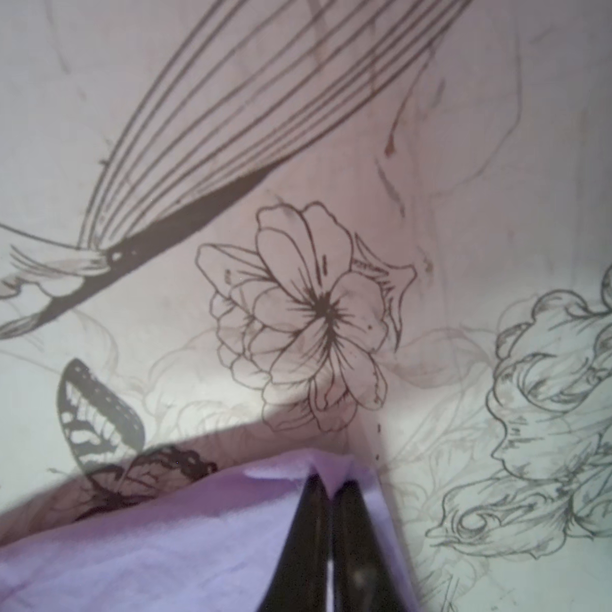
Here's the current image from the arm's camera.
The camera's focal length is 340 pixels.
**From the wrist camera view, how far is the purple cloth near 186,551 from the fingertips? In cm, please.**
The gap is 5.1 centimeters.

